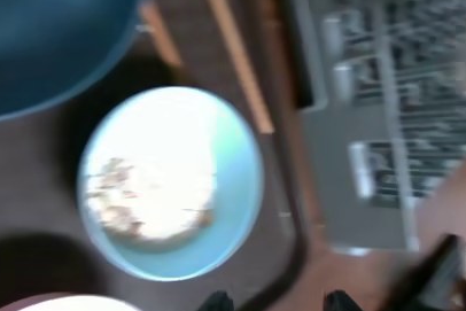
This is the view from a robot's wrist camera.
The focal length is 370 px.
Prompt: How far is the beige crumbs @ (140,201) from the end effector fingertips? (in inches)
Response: 7

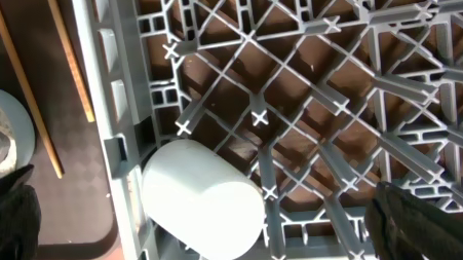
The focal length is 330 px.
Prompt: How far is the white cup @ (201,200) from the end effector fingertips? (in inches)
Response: 5

